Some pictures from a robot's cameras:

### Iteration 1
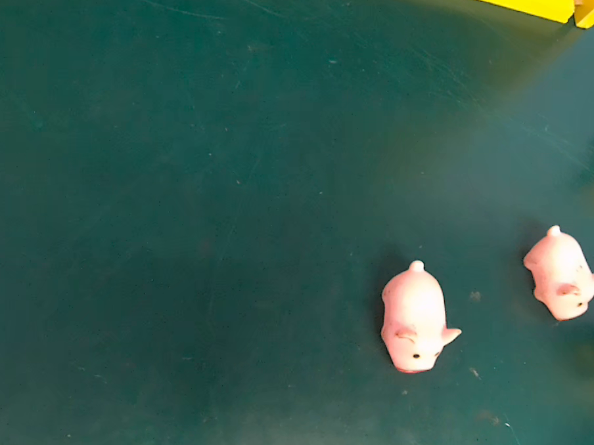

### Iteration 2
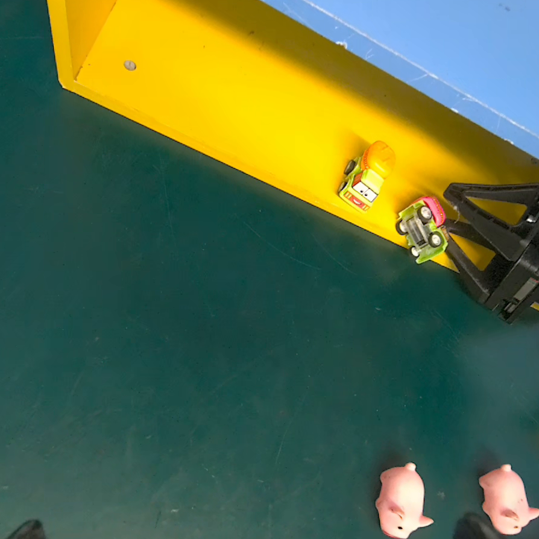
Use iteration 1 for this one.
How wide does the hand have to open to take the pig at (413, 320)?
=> About 1.3 inches.
